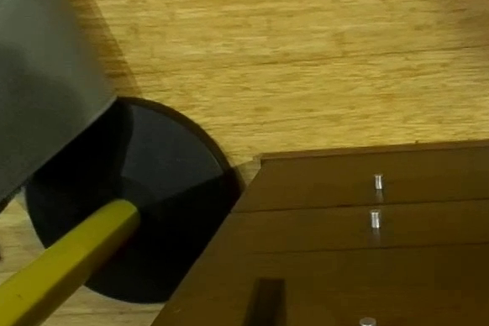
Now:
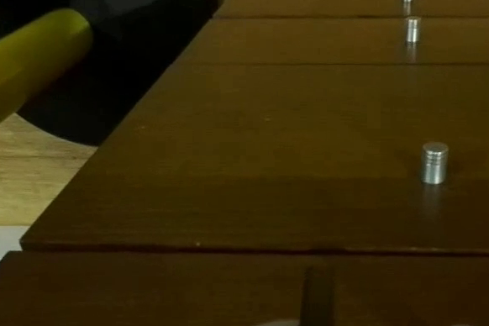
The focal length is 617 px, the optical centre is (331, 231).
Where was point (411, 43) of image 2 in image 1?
[375, 228]
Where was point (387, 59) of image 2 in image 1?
[355, 244]
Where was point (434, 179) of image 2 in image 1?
out of view
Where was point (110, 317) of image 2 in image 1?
out of view
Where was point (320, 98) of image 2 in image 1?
[302, 281]
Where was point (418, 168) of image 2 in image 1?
out of view
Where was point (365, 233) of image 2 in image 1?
out of view
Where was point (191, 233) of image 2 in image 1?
out of view
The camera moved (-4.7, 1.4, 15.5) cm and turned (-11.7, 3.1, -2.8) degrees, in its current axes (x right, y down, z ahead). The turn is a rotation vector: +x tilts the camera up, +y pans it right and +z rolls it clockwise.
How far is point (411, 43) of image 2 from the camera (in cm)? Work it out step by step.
Match in image 1: (375, 228)
Lens distortion: small
With the camera's turn undone = (375, 228) rotated by (11.7, -3.1, 2.8) degrees = (345, 102)
Parallax in x = 345 - 411 = -66 px
Pixels from centre = 345 - 331 = 14 px
Depth = (focal length · move right - pixels from centre · move ahead) / parallax = (617 · (-4.7) - 14 · 15.5) / (-66) = (-2899.9 - 217) / (-66) = -3116.9 / (-66) = 47.2 cm
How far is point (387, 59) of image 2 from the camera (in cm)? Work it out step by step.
Match in image 1: (355, 244)
Lens distortion: small
With the camera's turn undone = (355, 244) rotated by (11.7, -3.1, 2.8) degrees = (324, 117)
Parallax in x = 324 - 387 = -63 px
Pixels from centre = 324 - 331 = -7 px
Depth = (focal length · move right - pixels from centre · move ahead) / parallax = (617 · (-4.7) - (-7) · 15.5) / (-63) = (-2899.9 - (-108.5)) / (-63) = -2791.4 / (-63) = 44.3 cm
